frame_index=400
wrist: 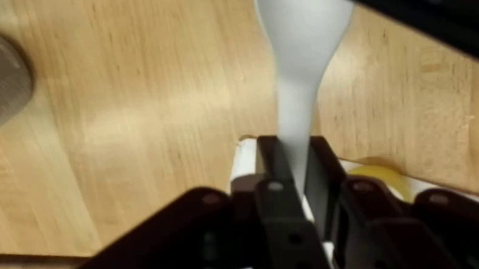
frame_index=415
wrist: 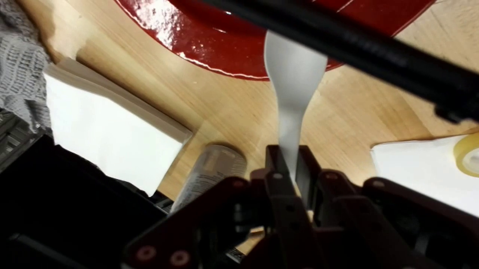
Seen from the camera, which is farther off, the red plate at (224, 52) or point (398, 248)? the red plate at (224, 52)
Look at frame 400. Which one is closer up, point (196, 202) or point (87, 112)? point (196, 202)
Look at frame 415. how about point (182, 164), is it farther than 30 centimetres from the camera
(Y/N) Y
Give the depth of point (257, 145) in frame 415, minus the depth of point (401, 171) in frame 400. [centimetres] 5.6 centimetres
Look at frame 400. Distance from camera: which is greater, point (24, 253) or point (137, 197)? point (24, 253)
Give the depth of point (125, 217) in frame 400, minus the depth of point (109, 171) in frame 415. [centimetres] -8.8 centimetres
